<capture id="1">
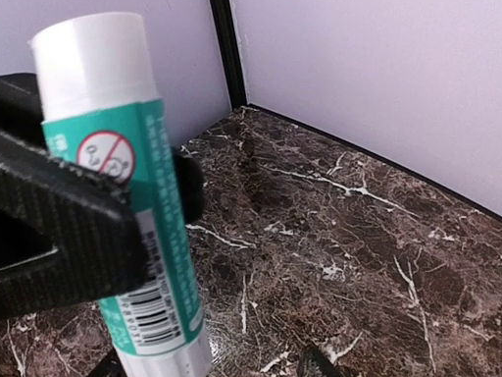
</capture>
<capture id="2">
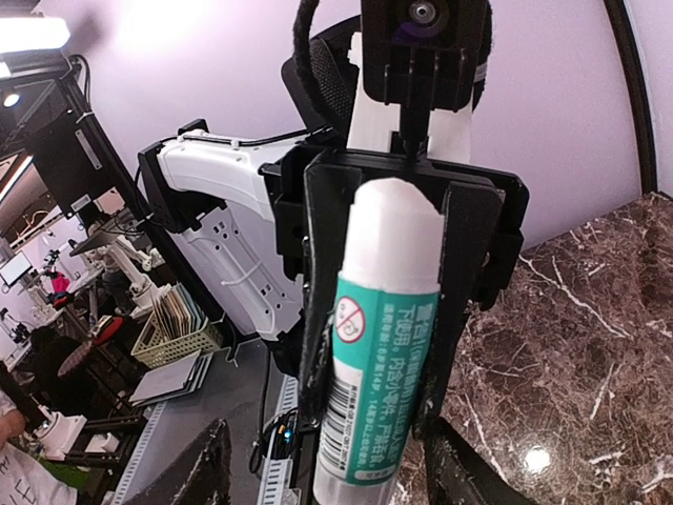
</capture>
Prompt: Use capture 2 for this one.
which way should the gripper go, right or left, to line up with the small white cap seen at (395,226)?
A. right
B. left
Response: A. right

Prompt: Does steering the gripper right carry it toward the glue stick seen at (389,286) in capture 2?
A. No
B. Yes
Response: B. Yes

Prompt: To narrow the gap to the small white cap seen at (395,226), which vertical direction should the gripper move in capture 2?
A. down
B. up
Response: B. up

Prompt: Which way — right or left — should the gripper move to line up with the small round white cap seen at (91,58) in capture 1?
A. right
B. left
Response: B. left

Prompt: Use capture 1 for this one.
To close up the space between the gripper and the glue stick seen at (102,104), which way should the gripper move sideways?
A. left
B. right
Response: A. left

